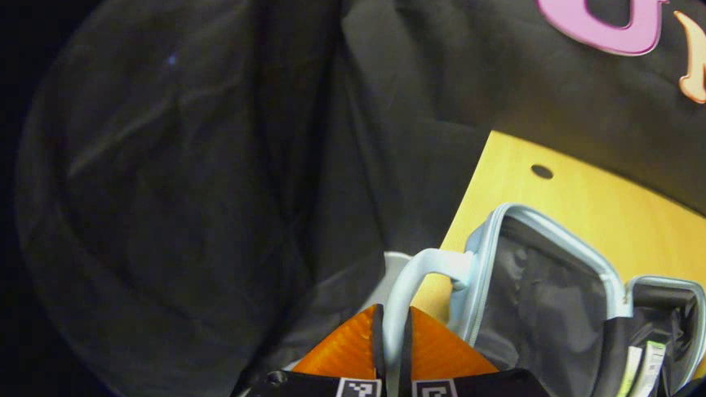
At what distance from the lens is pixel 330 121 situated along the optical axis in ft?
2.092

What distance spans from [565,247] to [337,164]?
0.598 metres

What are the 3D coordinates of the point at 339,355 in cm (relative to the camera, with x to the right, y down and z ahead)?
(-0.8, 7.1, 8.8)

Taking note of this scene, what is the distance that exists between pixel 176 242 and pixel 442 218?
0.788 m

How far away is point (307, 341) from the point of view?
0.650 meters

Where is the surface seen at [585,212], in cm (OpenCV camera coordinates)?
(44.6, 3.2, 35.7)

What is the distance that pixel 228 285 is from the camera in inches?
17.86

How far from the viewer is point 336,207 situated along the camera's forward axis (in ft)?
2.559

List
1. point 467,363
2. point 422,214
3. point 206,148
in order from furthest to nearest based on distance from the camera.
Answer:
point 422,214
point 206,148
point 467,363

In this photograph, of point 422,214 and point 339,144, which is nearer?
point 339,144

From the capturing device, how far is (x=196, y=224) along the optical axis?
1.215ft

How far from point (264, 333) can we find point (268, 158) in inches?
19.74

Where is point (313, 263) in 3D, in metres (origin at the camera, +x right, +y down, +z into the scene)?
(-0.130, 0.228, 0.790)

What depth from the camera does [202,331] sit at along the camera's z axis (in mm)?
392

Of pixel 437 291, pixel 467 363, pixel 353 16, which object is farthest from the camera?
pixel 353 16

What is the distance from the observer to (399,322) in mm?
119

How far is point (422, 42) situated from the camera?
0.476 meters

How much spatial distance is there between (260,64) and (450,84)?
418 millimetres

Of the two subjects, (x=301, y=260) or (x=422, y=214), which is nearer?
(x=301, y=260)

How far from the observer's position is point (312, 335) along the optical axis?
2.233 ft

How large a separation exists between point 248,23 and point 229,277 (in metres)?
0.517

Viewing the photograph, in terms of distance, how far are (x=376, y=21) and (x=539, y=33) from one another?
14.34 inches

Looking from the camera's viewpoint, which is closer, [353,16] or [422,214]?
[353,16]
